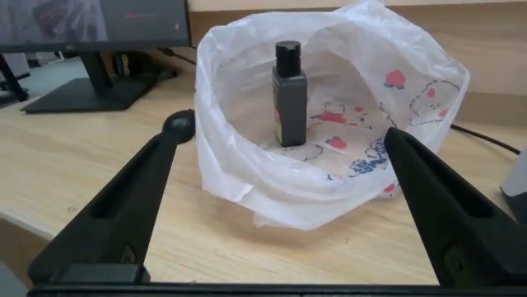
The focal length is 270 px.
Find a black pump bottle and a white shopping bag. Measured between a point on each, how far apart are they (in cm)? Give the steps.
Black pump bottle: pixel (289, 95), depth ≈ 34.6 cm
White shopping bag: pixel (329, 177), depth ≈ 30.6 cm
Offset across the image ≈ 11.0 cm
Depth offset = 34.6 - 30.6 = 4.0 cm
Straight-line distance = √(offset across the image² + depth offset²) = √(11.0² + 4.0²) = 11.7 cm
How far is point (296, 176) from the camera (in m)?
0.291
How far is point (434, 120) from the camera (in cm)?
31.4
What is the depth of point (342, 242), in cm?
25.7
